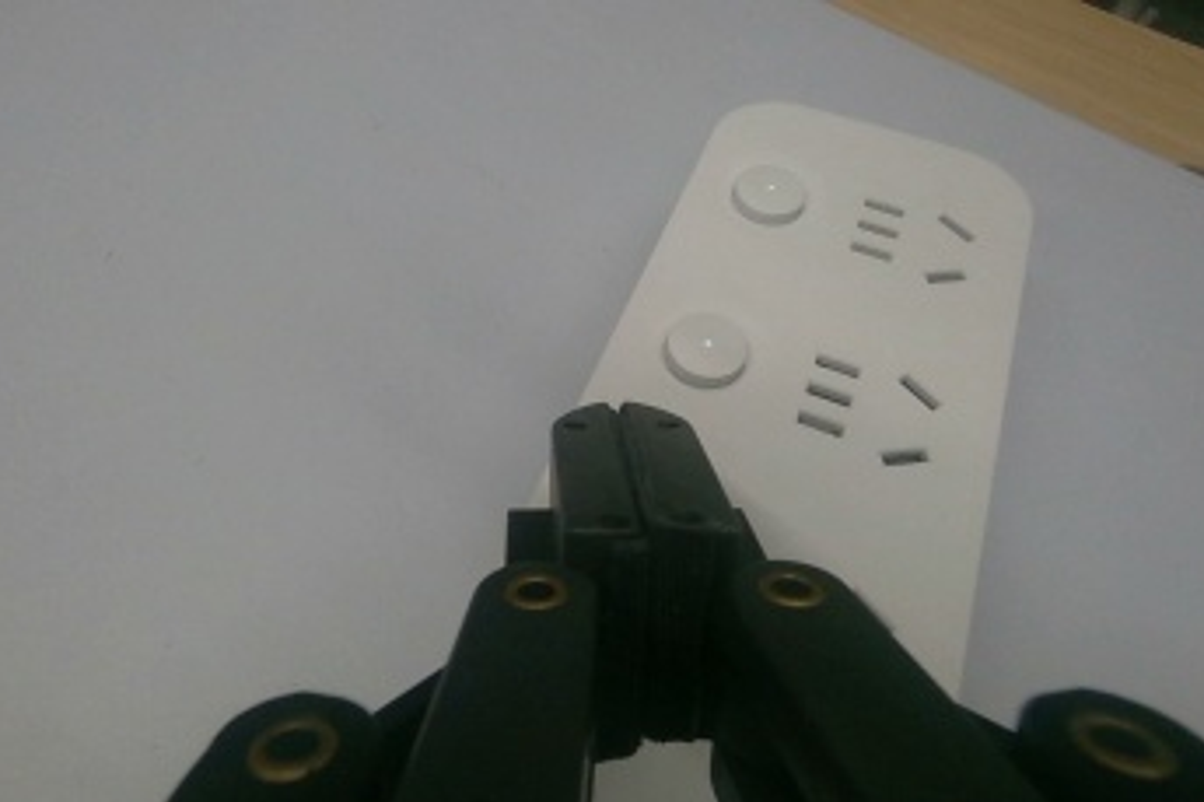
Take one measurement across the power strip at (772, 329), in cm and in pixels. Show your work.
Real span ≈ 6.5 cm
Opposite edges: (649, 269), (994, 439)
Span in the image = sqrt((994 - 649)^2 + (439 - 269)^2) = 385 px
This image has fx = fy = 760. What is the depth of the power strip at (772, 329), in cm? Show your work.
Distance from the camera = focal length * real span / span in the image = 760 * 6.5 / 385 = 12.8 cm
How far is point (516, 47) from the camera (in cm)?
22.2
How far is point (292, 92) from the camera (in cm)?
21.2
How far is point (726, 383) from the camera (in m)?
0.127
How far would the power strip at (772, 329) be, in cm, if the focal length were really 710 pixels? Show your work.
Distance from the camera = focal length * real span / span in the image = 710 * 6.5 / 385 = 12.0 cm
